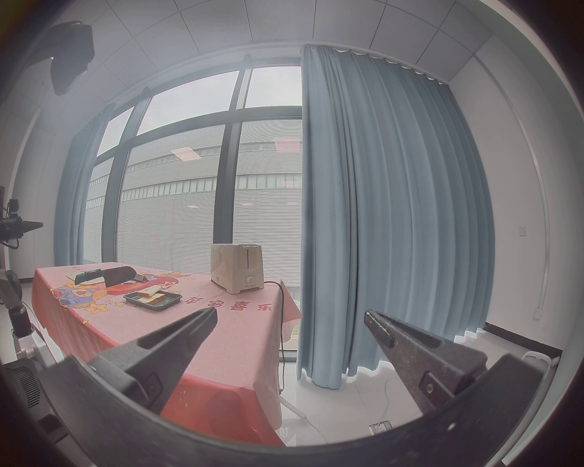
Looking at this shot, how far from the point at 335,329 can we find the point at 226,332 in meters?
0.703

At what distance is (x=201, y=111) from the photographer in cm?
115.9

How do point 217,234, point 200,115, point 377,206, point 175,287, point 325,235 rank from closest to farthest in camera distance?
point 175,287 → point 325,235 → point 377,206 → point 217,234 → point 200,115

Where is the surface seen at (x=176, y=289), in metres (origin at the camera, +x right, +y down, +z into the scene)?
(-0.400, 0.197, 0.465)

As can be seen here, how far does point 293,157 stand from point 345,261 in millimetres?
807

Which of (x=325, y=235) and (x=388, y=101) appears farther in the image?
(x=388, y=101)

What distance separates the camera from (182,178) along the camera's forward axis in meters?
1.128

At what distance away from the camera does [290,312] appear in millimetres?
520

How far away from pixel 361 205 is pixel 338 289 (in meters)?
0.490

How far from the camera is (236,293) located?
1.612 feet

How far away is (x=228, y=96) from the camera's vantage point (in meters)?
1.149

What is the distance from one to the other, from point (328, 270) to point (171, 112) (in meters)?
2.151

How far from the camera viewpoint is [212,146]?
1.127 meters

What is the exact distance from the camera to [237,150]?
3.676 ft

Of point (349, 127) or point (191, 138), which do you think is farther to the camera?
point (191, 138)

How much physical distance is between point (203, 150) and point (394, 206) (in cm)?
149.7

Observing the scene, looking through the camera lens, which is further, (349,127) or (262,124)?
(262,124)

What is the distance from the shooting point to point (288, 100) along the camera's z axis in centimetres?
112.0

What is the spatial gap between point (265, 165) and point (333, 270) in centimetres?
86.0

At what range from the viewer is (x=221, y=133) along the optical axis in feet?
3.704

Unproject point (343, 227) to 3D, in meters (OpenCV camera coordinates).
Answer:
(0.272, -0.030, 0.795)

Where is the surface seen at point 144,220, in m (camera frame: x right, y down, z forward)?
(-1.342, -0.121, 1.137)

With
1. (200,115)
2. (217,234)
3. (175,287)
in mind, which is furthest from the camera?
(200,115)
